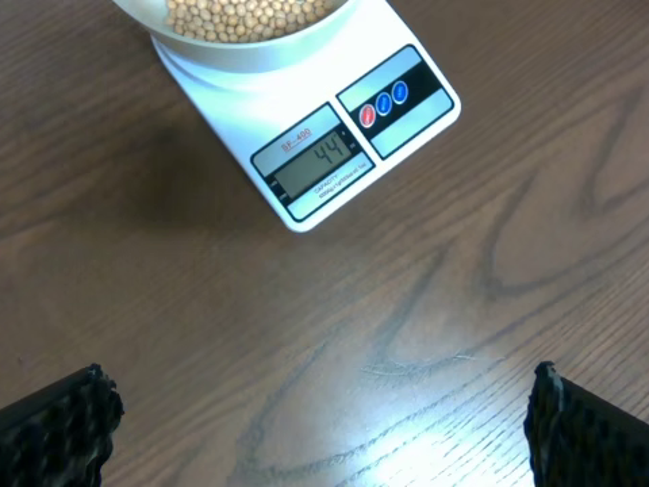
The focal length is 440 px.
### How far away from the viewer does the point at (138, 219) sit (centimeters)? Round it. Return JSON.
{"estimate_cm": 30}

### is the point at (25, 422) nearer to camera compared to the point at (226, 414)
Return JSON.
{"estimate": true}

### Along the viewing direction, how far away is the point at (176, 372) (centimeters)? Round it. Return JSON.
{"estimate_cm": 29}

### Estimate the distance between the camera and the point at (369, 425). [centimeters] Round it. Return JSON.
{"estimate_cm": 29}

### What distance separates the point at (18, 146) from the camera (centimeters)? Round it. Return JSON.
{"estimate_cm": 31}

